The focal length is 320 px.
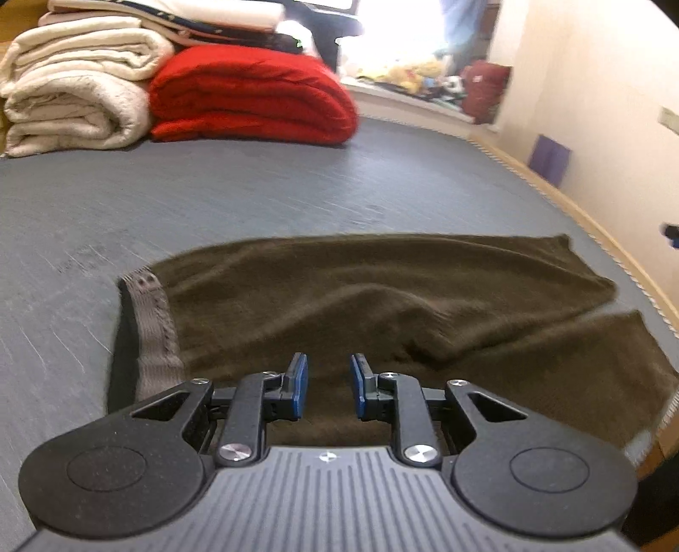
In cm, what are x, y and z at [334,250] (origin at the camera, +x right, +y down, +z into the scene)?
(-0.3, -5.0, 41.9)

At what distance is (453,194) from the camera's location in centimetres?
77.8

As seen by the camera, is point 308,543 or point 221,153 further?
point 221,153

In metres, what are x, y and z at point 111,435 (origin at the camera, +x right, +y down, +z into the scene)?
(-0.055, 0.036, 0.057)

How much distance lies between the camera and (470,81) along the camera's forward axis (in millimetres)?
1555

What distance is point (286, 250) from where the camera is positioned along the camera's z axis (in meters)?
0.388

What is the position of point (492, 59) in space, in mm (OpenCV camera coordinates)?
(1048, -1547, 1546)

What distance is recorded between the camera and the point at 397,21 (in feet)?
5.325

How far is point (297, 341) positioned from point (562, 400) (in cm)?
33.8

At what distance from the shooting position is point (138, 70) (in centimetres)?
59.0

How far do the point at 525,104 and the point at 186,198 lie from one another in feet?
6.895

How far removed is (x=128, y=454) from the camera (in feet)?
0.172

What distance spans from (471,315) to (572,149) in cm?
178.3

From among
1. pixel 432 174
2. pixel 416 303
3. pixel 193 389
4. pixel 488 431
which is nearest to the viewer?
pixel 488 431

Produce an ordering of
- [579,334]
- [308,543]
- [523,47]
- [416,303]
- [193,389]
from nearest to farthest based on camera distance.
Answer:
[308,543] → [193,389] → [416,303] → [579,334] → [523,47]

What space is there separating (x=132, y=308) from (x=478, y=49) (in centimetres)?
247.7

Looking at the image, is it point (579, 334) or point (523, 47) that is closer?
point (579, 334)

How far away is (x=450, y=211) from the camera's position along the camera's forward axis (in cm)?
67.5

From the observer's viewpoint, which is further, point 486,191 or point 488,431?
point 486,191

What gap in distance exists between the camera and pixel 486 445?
0.061 m

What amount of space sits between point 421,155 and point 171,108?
32.48 inches

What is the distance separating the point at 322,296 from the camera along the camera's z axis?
345mm

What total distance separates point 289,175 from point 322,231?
232 millimetres
